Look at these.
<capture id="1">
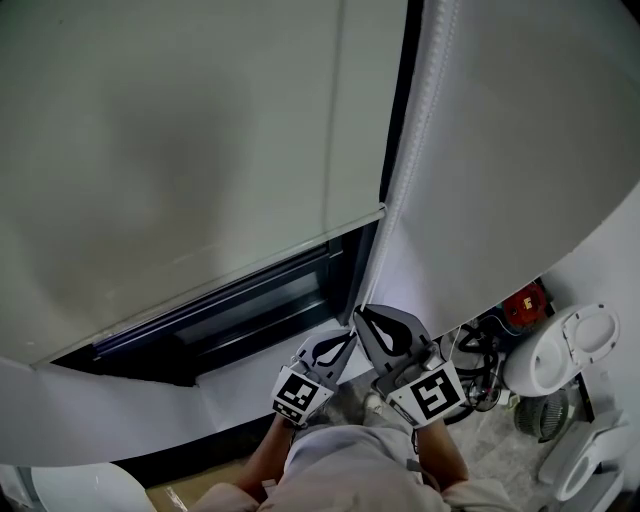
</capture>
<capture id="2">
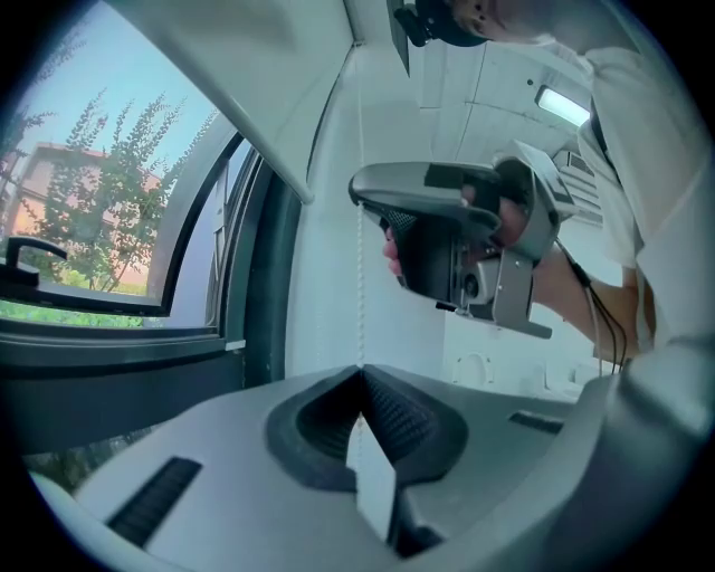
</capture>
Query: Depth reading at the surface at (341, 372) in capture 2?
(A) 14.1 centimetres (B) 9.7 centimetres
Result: B
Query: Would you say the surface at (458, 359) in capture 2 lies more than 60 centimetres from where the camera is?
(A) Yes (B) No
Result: A
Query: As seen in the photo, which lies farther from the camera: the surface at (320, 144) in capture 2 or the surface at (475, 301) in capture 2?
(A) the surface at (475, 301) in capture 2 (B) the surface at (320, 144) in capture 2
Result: B
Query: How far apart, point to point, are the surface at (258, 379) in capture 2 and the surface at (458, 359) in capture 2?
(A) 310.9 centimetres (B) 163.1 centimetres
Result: B
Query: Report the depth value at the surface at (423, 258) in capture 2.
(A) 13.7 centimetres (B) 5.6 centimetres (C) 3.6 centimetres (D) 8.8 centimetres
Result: A
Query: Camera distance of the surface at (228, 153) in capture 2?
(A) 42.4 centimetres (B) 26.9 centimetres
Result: B
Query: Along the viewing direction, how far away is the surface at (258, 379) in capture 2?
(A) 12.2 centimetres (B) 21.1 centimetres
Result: B
